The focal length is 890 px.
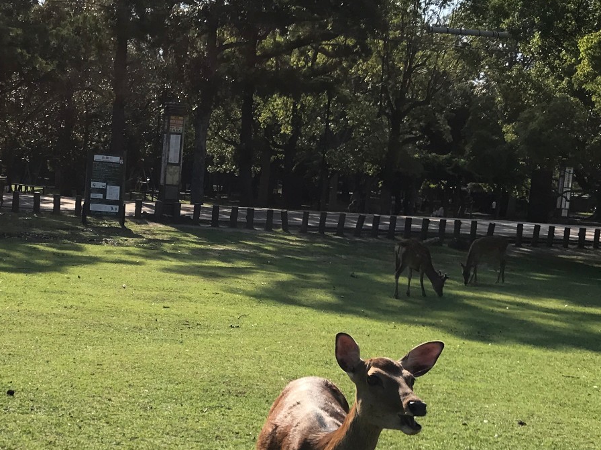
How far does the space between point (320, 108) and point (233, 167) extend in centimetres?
965

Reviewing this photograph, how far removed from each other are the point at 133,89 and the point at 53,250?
859 inches

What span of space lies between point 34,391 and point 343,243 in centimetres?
2298

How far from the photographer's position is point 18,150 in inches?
1868

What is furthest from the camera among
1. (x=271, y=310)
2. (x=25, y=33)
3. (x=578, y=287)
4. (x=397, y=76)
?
(x=397, y=76)

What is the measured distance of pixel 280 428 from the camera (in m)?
4.42

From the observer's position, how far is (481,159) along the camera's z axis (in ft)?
156

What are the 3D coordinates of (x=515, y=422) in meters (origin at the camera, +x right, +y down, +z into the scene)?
(1.97, 1.84, 8.36)

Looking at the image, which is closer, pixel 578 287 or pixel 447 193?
pixel 578 287

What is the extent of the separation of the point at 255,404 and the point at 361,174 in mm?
46878

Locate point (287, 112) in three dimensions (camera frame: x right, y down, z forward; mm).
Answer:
(-881, -6497, 52841)

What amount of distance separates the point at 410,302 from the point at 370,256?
399 inches

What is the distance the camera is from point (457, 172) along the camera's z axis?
56.8 metres

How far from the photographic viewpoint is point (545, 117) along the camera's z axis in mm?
31051

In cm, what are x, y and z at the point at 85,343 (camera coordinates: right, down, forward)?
(-246, 136, 988)

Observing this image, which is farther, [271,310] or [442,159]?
[442,159]

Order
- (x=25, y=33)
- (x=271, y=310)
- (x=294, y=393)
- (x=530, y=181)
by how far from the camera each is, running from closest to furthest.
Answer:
1. (x=294, y=393)
2. (x=271, y=310)
3. (x=25, y=33)
4. (x=530, y=181)

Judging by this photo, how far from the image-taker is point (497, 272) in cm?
2431

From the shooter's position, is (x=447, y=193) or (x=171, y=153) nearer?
(x=171, y=153)

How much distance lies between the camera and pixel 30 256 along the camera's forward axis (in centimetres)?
1898

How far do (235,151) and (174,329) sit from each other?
4361 cm

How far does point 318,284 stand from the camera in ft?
60.4

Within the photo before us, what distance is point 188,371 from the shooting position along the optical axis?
9058mm
